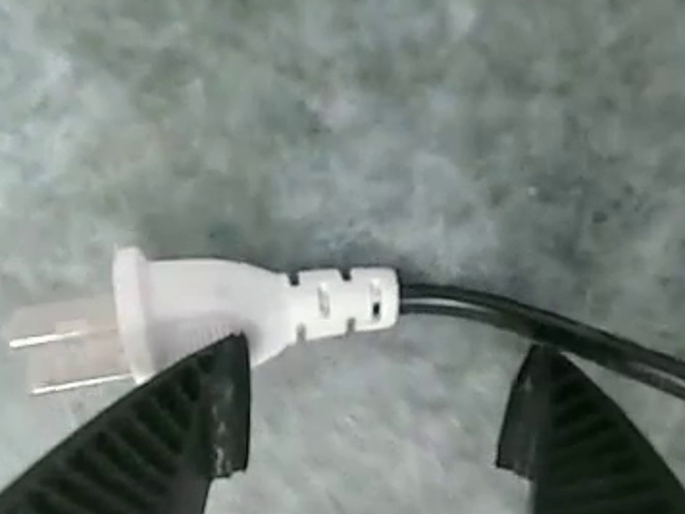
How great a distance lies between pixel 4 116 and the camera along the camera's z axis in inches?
4.68

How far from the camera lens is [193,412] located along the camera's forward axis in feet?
0.359

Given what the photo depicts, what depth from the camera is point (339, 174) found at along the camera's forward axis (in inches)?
4.72

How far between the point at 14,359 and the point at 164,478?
0.156ft

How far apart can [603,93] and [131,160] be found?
0.064 m

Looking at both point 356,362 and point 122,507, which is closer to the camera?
point 122,507

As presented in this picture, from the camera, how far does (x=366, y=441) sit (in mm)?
139

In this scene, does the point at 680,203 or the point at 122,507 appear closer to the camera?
the point at 122,507

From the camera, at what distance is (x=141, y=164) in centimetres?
12.0

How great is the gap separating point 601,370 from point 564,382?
16mm

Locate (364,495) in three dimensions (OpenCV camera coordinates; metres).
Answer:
(0.004, 0.039, 0.143)

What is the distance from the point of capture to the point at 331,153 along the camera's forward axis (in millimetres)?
119

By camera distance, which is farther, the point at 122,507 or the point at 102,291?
the point at 102,291

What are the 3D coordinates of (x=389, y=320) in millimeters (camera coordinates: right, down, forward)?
(7, 9, 125)

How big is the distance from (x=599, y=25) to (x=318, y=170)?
41 millimetres

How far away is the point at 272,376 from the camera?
13.4 cm

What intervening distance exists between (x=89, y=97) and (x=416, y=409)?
67mm

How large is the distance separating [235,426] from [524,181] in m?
0.051

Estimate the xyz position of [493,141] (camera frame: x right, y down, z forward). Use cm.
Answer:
(2.0, -1.6, 11.7)

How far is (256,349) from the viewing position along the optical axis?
12.3cm

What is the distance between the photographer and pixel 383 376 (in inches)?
5.25
